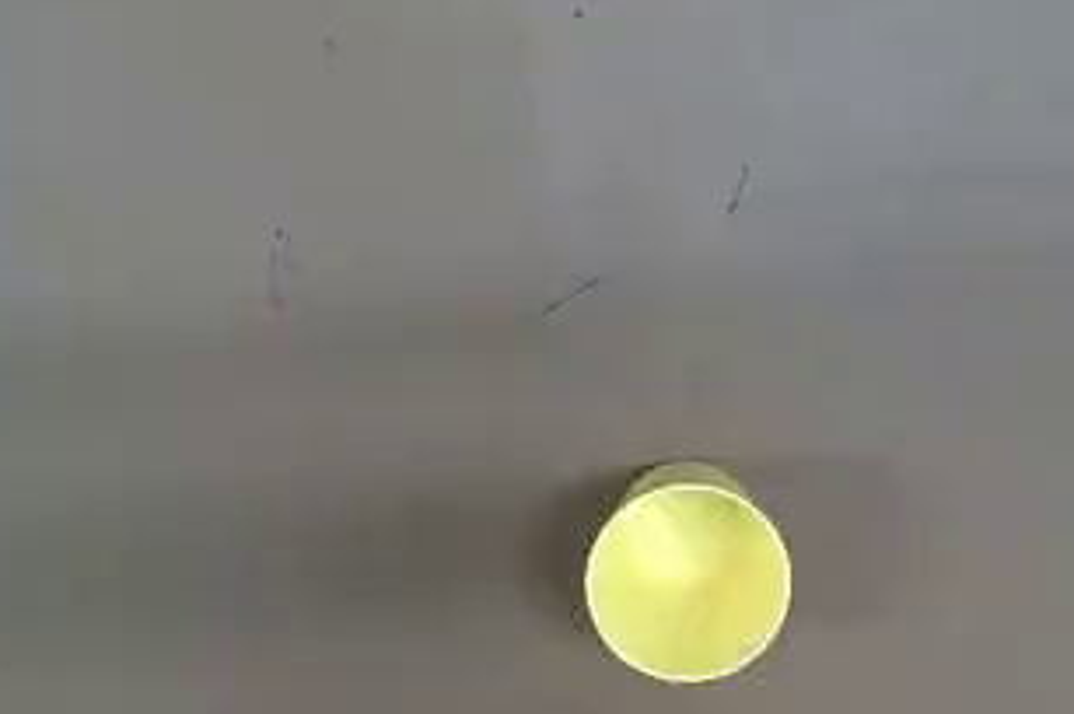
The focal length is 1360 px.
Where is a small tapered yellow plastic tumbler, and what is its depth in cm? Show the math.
Pixel: (690, 575)
Endpoints: (626, 665), (748, 498)
Size in pixels = sqrt((748 - 626)^2 + (665 - 498)^2) = 207 px
Actual size: about 7.8 cm
Distance from the camera = focal length * actual size / size in pixels = 1360 * 7.8 / 207 = 51.2 cm
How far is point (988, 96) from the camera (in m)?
0.563
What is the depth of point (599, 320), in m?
0.574
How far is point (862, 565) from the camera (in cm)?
58.7
